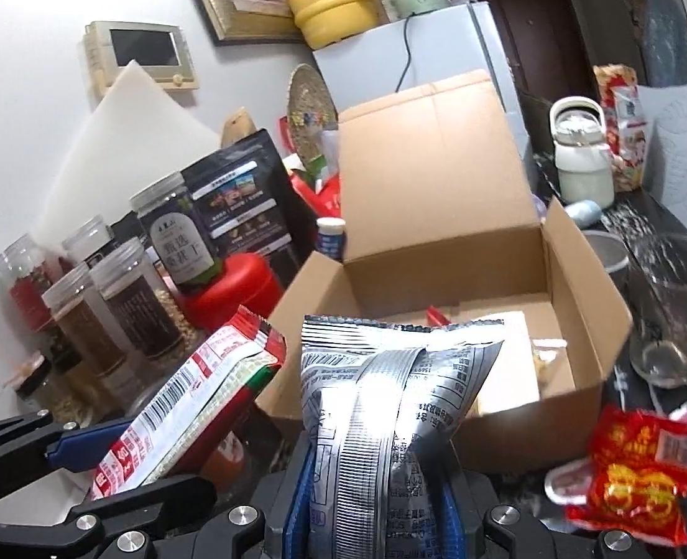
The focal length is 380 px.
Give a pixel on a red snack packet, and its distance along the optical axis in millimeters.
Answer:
[643,470], 162 millimeters

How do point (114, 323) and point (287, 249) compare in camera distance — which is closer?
point (114, 323)

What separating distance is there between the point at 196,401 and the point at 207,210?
361 mm

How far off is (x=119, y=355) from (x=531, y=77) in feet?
12.887

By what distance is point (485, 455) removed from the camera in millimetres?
226

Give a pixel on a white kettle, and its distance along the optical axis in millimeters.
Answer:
[581, 159], 495 millimeters

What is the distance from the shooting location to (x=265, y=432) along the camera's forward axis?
37.9cm

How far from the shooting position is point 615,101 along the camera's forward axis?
1.590 feet

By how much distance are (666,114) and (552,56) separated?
10.549ft

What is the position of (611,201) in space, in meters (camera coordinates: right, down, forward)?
(0.441, -0.151, 0.521)

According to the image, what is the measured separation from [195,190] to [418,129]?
289 mm

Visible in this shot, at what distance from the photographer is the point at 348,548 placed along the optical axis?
0.235 ft

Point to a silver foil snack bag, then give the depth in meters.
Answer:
(388, 476), 0.076 meters

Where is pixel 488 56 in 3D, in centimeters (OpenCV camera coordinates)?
(36.7, -61.7, 85.3)

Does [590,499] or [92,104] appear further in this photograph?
[92,104]

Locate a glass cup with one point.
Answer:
[674,314]

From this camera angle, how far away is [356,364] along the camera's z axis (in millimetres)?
103

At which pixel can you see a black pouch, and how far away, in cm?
[245, 202], 45.1 cm

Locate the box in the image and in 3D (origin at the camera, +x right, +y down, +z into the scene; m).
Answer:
[444,264], at (0.114, -0.018, 0.424)

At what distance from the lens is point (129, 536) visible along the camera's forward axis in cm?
5.9

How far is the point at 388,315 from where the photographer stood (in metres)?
0.476

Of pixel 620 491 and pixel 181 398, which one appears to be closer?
pixel 181 398

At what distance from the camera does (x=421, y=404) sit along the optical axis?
8.5 cm
